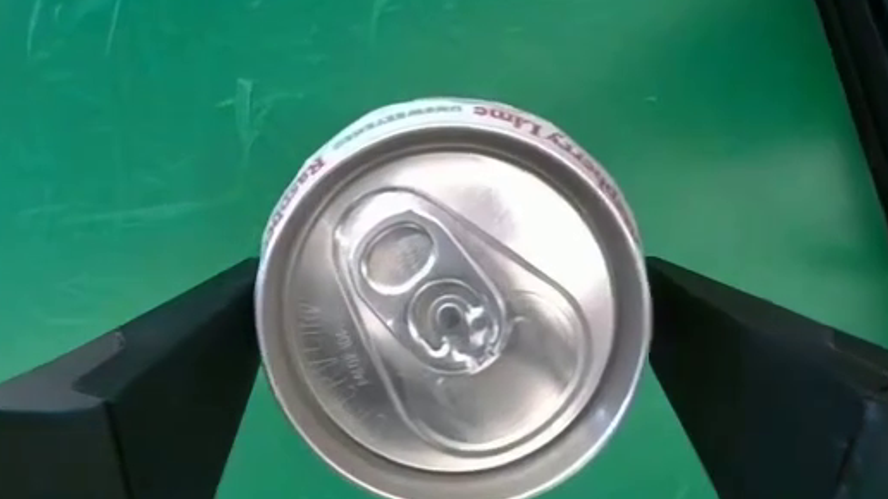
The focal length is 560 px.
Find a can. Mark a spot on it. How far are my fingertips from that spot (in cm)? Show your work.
Where the fingertips would meet: pixel (466, 287), depth: about 10.9 cm
Can: pixel (455, 303), depth: about 9.0 cm
Ahead = object depth - fingertip depth = 9.0 - 10.9 = -1.9 cm
Right of the fingertips: about -0.4 cm
Down from the fingertips: about -0.1 cm
Total distance = sqrt(ahead^2 + right^2 + down^2) = sqrt((-1.9)^2 + (-0.4)^2 + (-0.1)^2) = 1.9 cm
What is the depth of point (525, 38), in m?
0.202
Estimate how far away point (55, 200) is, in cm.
21.0
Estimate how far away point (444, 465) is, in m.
0.092
